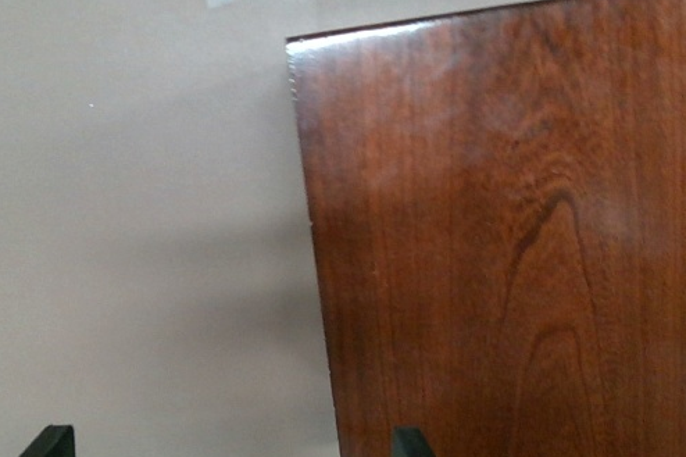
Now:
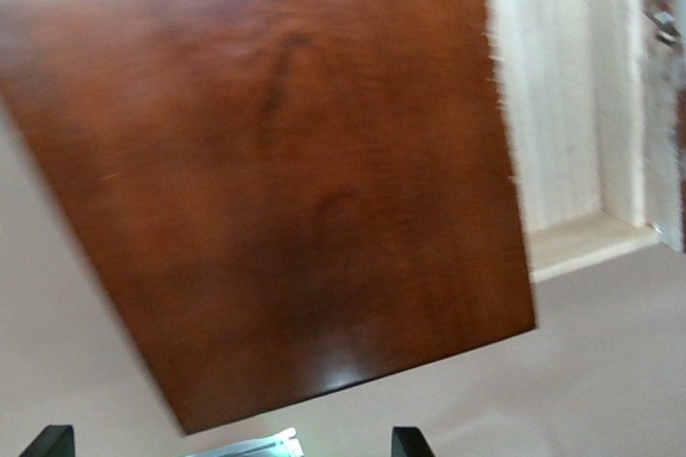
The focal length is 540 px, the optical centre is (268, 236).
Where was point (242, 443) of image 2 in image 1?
out of view
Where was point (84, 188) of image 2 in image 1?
[350, 278]
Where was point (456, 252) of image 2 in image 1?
[648, 398]
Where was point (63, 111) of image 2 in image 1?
[358, 213]
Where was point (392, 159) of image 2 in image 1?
[613, 306]
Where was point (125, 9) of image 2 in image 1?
[436, 146]
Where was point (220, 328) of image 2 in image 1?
[421, 424]
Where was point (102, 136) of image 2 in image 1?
[381, 239]
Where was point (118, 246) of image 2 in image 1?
[360, 333]
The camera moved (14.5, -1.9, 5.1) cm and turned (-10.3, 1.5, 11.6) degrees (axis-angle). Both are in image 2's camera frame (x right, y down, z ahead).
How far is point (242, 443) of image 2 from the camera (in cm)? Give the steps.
Same point in image 1: out of view, so can't triangulate
Estimated depth ≈ 66.6 cm
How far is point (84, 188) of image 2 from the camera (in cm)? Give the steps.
Same point in image 1: (350, 278)
Lens distortion: small
Corrected for the turn = (350, 278) rotated by (10.3, -1.5, -11.6) degrees = (333, 165)
Parallax in x = 333 − 84 = 249 px
Pixels from centre = 333 − 268 = 65 px
Depth = (focal length × move right − pixels from centre × move ahead) / parallax = (540 × 14.5 − 65 × 5.1) / 249 = (7830 − 331.5) / 249 = 7498.5 / 249 = 30.1 cm
